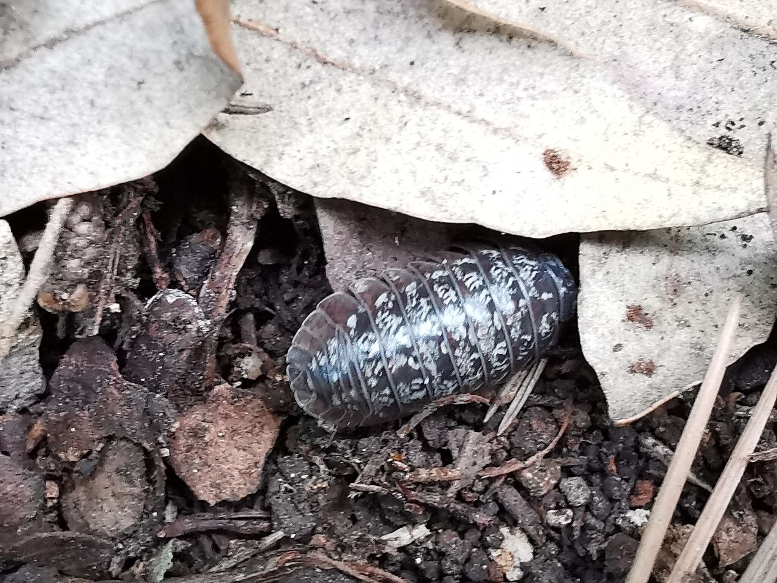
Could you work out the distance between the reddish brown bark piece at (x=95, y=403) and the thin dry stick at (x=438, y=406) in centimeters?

2.1 cm

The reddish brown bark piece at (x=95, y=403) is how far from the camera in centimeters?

5.8 cm

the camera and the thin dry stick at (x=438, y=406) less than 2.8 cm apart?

no

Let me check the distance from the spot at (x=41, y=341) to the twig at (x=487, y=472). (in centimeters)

2.7 cm

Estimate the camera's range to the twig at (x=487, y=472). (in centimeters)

6.2 cm

